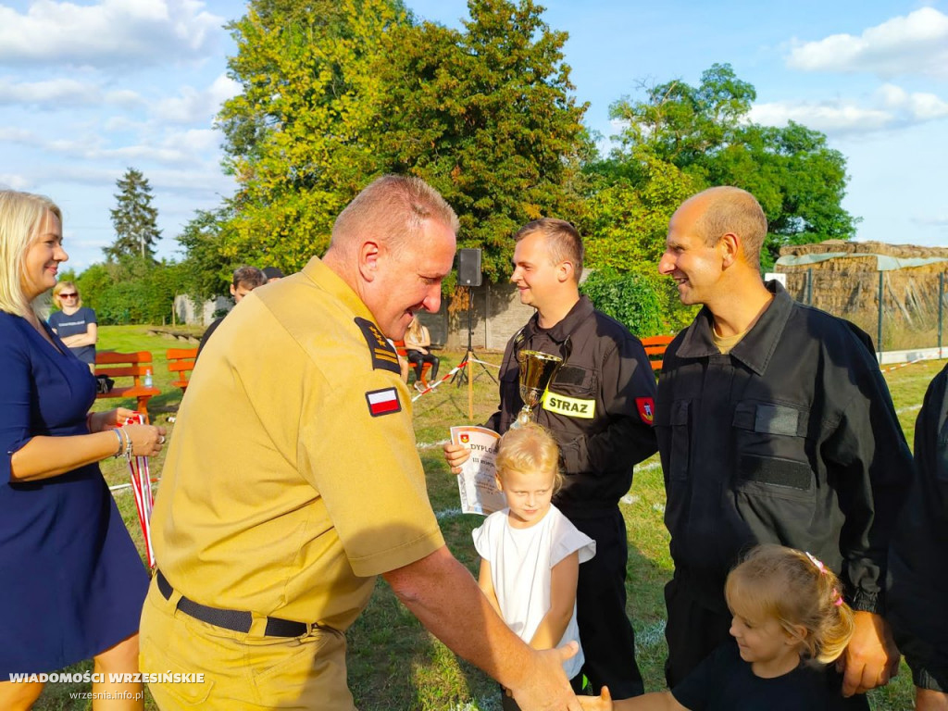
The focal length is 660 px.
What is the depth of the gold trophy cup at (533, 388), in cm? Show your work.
Opposite edges: (523, 349), (516, 427)
True size ≈ 38.6 cm
Size in pixels = √((523 - 516)² + (427 - 349)²) = 78 px
Distance from the camera = focal length × true size / size in pixels = 660 × 38.6 / 78 = 326.6 cm
